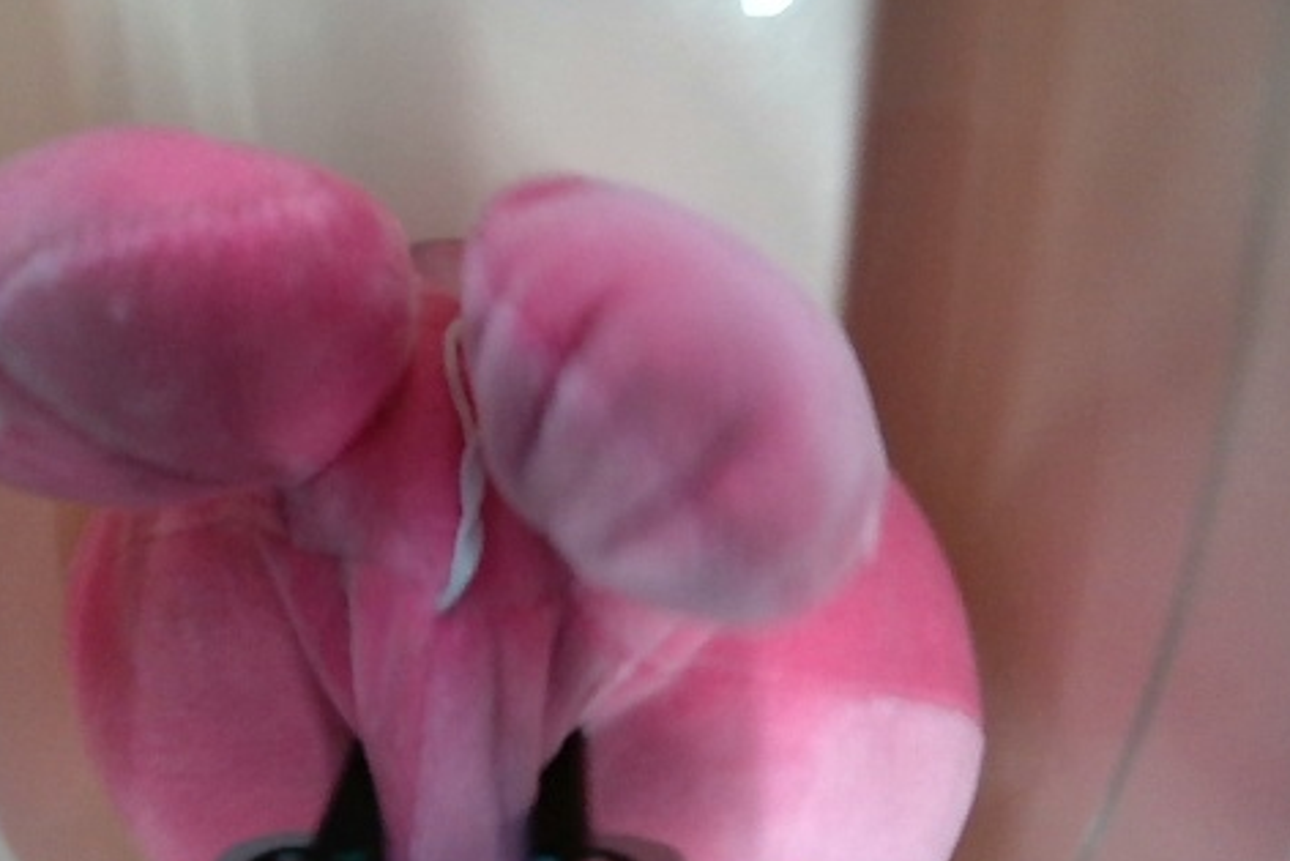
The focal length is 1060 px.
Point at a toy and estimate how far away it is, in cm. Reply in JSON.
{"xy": [457, 507], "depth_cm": 14.6}
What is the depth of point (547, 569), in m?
0.146
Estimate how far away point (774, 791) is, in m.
0.162
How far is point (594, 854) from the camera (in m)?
0.121
